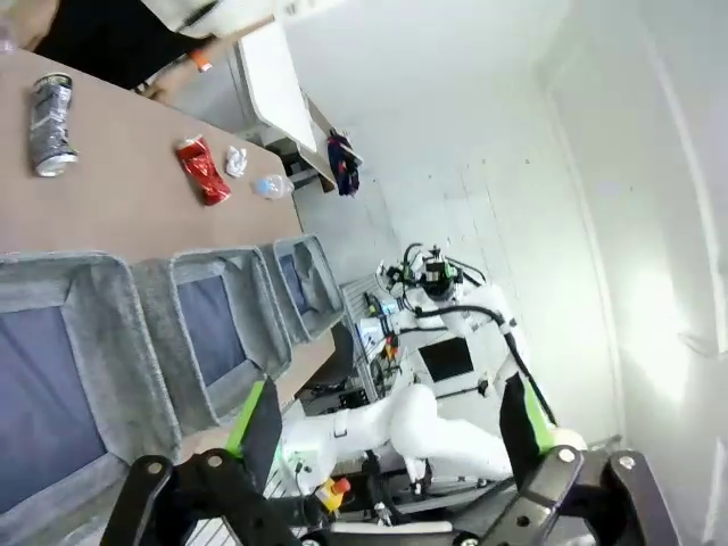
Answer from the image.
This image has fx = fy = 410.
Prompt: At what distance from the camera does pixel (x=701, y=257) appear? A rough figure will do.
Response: 1.76 m.

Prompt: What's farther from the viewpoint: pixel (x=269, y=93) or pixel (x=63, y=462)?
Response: Pixel (x=269, y=93).

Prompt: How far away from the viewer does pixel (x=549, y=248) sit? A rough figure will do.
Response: 3.41 m.

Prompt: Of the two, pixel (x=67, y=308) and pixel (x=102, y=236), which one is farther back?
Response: Pixel (x=102, y=236).

